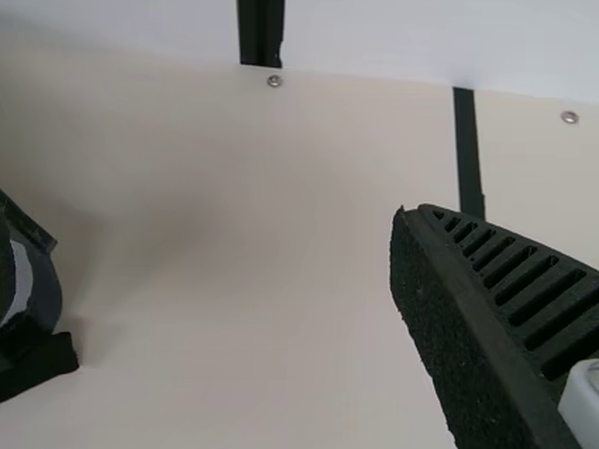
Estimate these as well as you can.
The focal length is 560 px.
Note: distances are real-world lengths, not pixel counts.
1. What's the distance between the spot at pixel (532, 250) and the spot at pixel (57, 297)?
30.6 cm
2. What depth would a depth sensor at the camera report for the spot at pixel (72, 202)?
41.9 cm
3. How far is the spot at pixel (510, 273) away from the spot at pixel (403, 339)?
29.8 cm
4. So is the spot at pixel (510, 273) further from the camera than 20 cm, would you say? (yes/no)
no
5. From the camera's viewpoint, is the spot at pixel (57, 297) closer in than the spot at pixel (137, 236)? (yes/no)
yes
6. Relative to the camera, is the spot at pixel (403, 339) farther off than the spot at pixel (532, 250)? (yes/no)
yes
